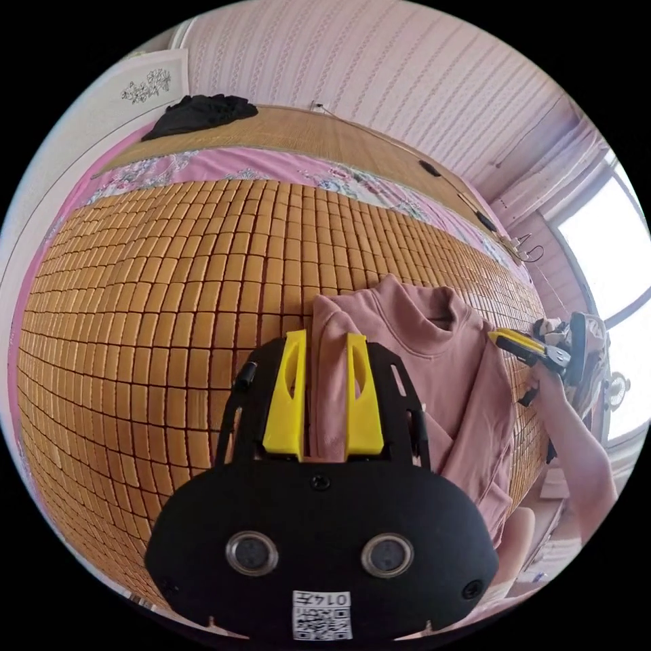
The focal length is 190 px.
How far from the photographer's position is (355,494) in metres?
0.04

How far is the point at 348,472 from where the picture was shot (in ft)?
0.16

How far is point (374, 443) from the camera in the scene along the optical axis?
63mm

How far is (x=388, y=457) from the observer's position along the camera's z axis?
5.8cm

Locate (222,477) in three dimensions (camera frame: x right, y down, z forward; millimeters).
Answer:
(-33, 45, 43)

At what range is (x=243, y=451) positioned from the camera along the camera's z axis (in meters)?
0.06

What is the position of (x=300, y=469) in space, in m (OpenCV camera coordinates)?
(-0.008, 0.042, 0.049)

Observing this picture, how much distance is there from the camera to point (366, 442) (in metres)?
0.06

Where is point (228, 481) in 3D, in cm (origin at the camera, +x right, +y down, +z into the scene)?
(-3.0, 4.6, 4.3)

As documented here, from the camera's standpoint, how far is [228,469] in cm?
4.6

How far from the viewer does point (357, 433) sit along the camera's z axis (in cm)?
6.6

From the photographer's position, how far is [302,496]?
42 mm
